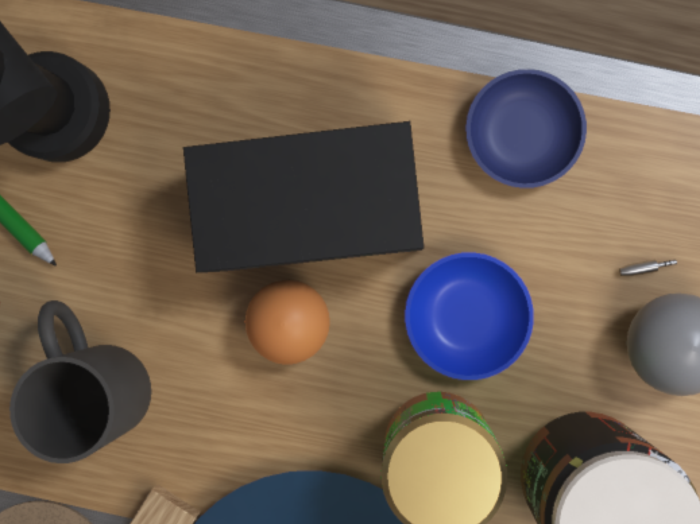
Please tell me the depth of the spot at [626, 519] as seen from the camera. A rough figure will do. Roughly 564 mm
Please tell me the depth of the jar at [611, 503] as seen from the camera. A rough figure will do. Roughly 564 mm
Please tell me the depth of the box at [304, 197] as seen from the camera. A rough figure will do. Roughly 622 mm
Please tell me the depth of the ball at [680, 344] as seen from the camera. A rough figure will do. Roughly 640 mm
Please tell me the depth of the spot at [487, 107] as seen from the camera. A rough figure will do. Roughly 704 mm
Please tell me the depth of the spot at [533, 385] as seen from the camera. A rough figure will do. Roughly 710 mm
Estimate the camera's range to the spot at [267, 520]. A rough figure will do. Roughly 710 mm
